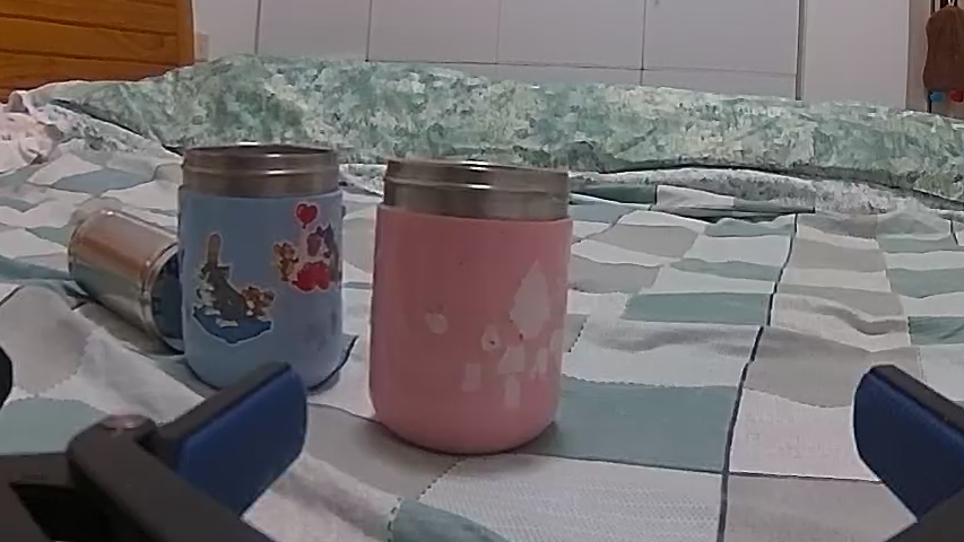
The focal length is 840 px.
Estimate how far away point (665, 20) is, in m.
2.303
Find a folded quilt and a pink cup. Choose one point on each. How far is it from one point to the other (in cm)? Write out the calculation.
Folded quilt: pixel (582, 110), depth ≈ 122.3 cm
Pink cup: pixel (469, 307), depth ≈ 31.1 cm
Offset across the image ≈ 13.9 cm
Depth offset = 122.3 - 31.1 = 91.2 cm
Straight-line distance = √(offset across the image² + depth offset²) = √(13.9² + 91.2²) = 92.3 cm
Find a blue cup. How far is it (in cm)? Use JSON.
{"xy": [262, 268], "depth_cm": 35.1}
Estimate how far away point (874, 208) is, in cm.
101.1
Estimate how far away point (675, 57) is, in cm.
230.3
